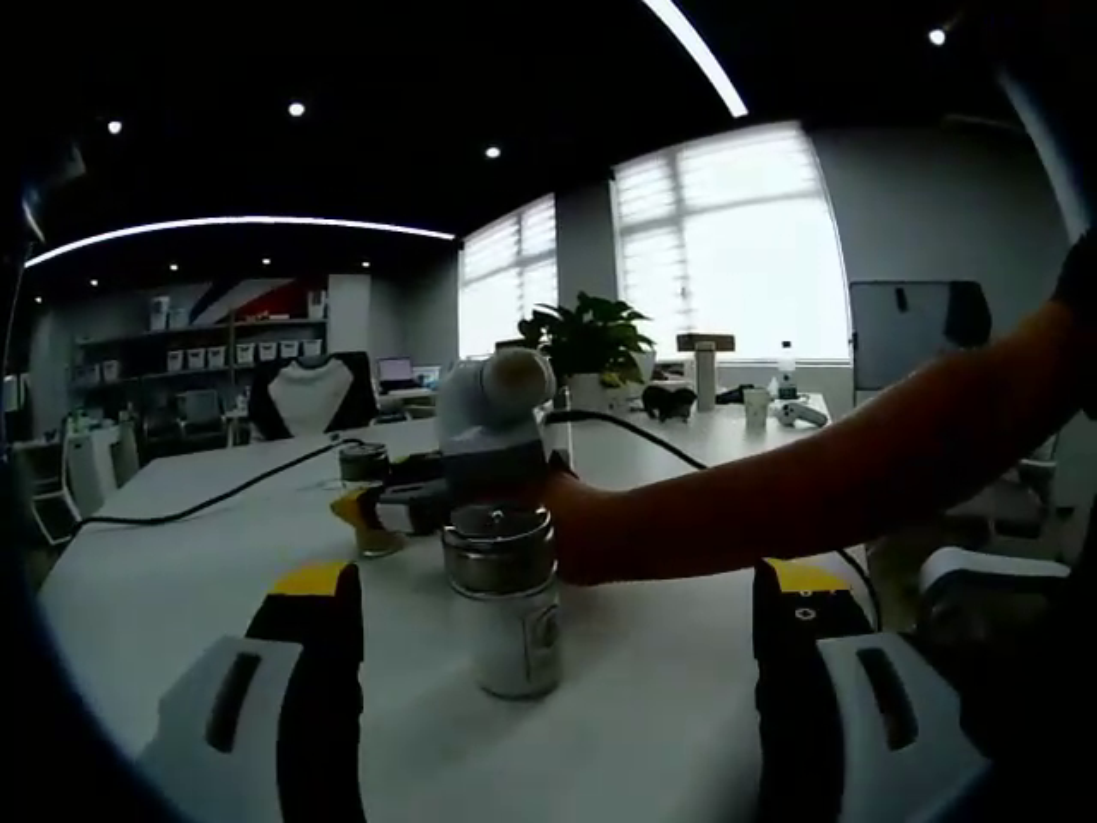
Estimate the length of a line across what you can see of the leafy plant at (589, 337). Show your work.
Real size ≈ 38.3 cm
Edge pixels: (521, 335), (650, 339)
Size in pixels = √((650 − 521)² + (339 − 335)²) = 129 px
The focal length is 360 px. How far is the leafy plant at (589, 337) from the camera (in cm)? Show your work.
Distance = focal length × real size ÷ size in pixels = 360 × 38.3 ÷ 129 = 106.9 cm
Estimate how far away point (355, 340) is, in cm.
440.9
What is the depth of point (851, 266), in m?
1.51
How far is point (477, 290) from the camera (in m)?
4.04
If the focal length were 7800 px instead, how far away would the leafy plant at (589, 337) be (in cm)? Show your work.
Distance = focal length × real size ÷ size in pixels = 7800 × 38.3 ÷ 129 = 2315.8 cm
